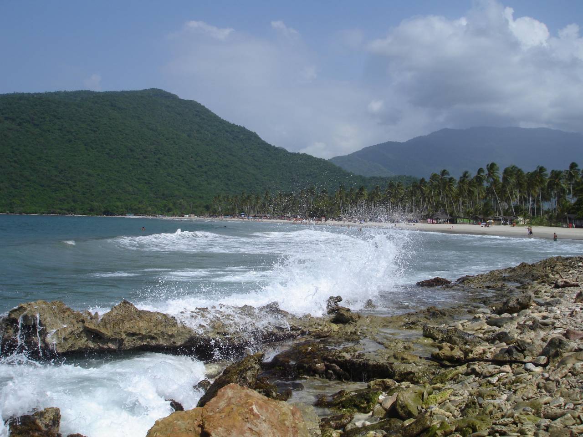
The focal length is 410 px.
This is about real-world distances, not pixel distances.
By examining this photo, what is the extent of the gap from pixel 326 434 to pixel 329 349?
112 inches

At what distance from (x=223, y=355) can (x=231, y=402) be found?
3985 mm

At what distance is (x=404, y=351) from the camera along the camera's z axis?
761cm

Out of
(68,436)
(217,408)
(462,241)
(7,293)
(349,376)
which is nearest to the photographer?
(217,408)

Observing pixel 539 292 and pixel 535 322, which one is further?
pixel 539 292

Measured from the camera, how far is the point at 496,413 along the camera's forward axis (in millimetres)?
4441

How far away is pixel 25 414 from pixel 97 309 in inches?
183

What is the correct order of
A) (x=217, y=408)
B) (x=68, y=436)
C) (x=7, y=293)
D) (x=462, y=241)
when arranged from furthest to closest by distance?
(x=462, y=241) > (x=7, y=293) > (x=68, y=436) > (x=217, y=408)

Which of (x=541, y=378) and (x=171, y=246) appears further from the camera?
(x=171, y=246)

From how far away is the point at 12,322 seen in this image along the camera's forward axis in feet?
23.2

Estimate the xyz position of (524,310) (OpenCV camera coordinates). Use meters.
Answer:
(5.68, 2.25, 10.12)

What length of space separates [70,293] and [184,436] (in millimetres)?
11095

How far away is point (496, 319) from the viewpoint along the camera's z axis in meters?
9.34

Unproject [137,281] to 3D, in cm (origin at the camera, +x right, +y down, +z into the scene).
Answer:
(-583, 238, 1565)

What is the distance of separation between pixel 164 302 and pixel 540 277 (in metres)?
14.3

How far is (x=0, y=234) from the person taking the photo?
4469cm

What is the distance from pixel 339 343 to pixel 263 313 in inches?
75.9

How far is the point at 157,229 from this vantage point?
67.4 meters

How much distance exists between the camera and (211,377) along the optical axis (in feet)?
22.6

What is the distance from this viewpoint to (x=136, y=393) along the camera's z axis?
5.97 metres

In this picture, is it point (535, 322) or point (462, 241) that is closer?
point (535, 322)

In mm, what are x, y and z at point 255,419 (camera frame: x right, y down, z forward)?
(-332, 1849, 3797)

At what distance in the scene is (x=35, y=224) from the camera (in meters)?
69.4
